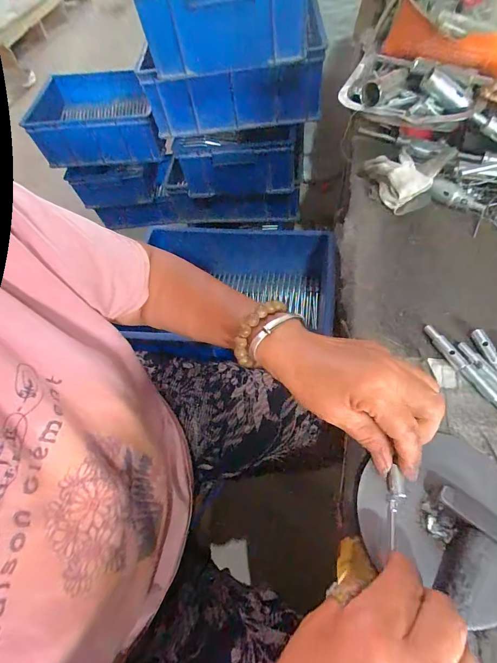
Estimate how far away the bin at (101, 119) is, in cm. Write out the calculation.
Edges: (20, 124), (152, 114)
Real size ≈ 41.0 cm
Size in pixels = √((152 - 20)² + (124 - 114)²) = 132 px
Focal length ≈ 330 px
Depth = focal length · real size / size in pixels = 330 · 41.0 / 132 = 102.5 cm
